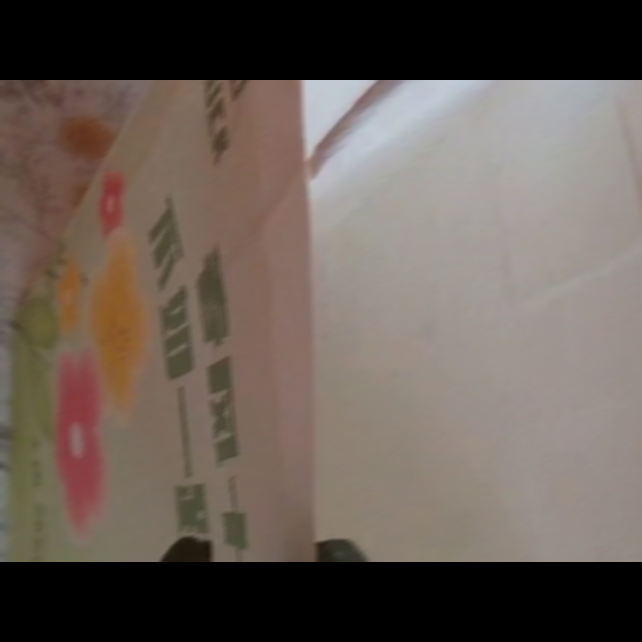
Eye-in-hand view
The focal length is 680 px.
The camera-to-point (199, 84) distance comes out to 156 mm.
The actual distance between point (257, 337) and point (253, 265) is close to 14 mm.
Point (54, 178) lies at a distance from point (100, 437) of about 205 mm.
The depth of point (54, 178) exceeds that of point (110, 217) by 147 mm.
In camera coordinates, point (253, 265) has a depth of 128 mm.
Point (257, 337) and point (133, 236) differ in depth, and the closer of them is point (257, 337).
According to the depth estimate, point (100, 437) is 206 mm from the camera.
